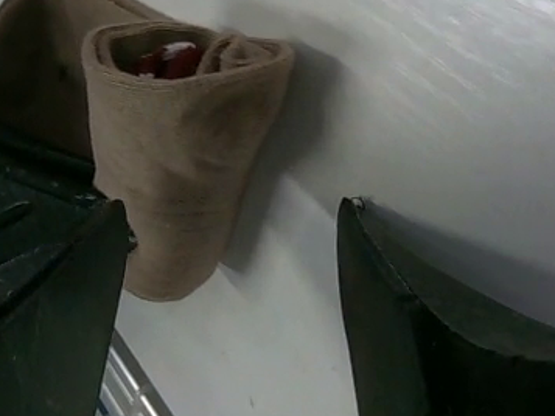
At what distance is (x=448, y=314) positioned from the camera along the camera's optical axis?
84mm

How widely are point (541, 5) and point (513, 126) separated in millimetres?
22

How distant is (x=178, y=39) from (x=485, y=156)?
0.080m

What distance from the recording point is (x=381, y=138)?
135mm

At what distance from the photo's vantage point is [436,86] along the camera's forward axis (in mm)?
119

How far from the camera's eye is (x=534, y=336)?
2.93 inches

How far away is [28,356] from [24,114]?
14.0 centimetres

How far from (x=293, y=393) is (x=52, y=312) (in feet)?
0.403

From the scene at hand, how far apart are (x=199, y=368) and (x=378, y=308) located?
0.166 metres

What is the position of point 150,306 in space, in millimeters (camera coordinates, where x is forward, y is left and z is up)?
(272, 56, -43)

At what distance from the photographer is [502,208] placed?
0.119 meters

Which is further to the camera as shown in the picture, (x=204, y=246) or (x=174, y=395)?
(x=174, y=395)

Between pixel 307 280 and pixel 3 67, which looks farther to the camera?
pixel 3 67

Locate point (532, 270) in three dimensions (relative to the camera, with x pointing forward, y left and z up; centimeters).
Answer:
(11.9, -4.8, -1.2)

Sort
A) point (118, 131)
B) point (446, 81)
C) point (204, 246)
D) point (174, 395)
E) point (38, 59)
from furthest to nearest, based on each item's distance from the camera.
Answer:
point (174, 395), point (38, 59), point (204, 246), point (118, 131), point (446, 81)

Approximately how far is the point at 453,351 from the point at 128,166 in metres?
0.102

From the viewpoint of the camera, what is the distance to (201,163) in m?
0.145

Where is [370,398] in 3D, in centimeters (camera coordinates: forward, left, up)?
(11.2, -1.6, -3.3)

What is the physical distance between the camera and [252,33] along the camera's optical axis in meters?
0.153

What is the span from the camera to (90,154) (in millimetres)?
205

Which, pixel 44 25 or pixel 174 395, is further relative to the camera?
pixel 174 395

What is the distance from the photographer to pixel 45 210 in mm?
184

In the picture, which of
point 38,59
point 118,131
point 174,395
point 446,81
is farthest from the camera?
point 174,395
